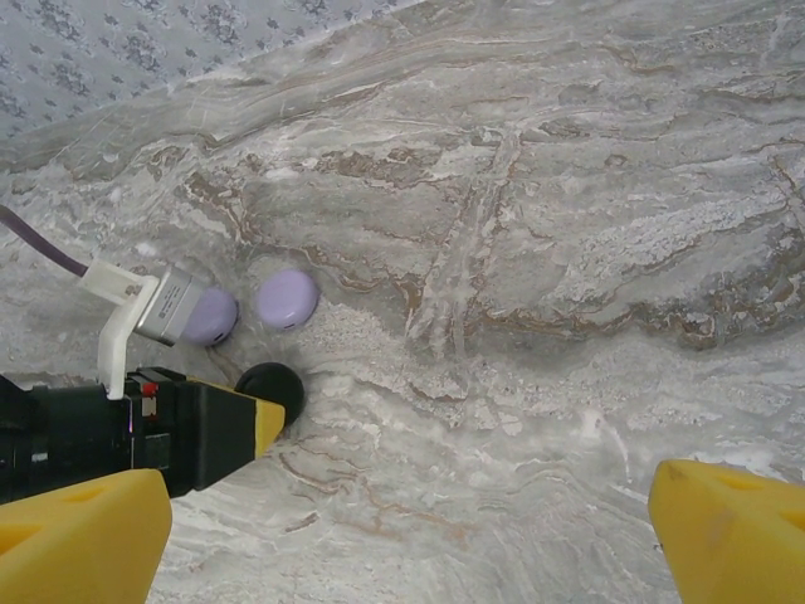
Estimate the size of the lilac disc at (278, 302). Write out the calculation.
Actual span ≈ 4.9 cm
Edge pixels: (258, 313), (314, 285)
Span in the image = √((314 - 258)² + (313 - 285)²) = 63 px
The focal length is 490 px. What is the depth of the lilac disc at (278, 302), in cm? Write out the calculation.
Distance = focal length × actual span / span in the image = 490 × 4.9 / 63 = 38.1 cm
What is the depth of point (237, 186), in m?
0.484
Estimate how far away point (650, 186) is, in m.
0.341
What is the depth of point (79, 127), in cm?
64.2
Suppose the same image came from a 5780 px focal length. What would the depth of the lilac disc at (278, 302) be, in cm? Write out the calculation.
Distance = focal length × actual span / span in the image = 5780 × 4.9 / 63 = 449.6 cm
